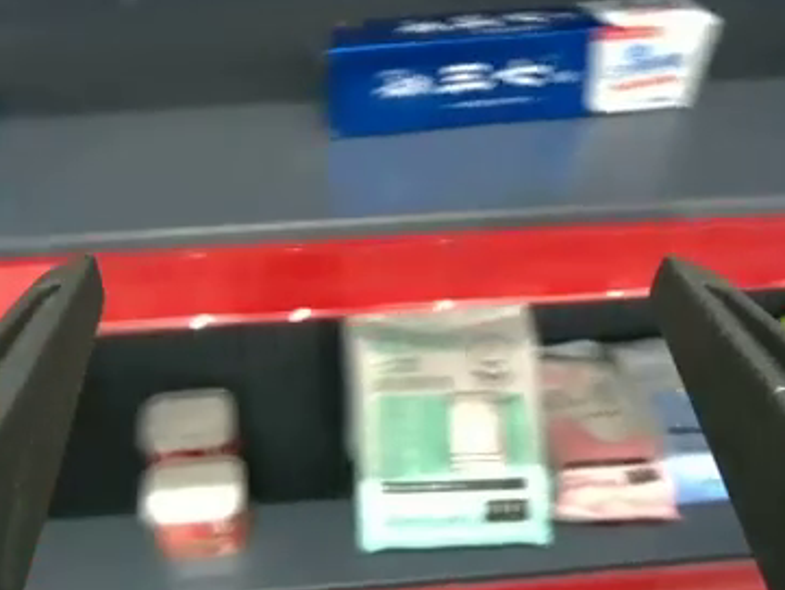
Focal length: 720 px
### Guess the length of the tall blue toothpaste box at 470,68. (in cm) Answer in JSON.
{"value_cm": 14.7}

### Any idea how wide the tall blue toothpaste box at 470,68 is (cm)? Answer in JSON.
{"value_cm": 6.0}

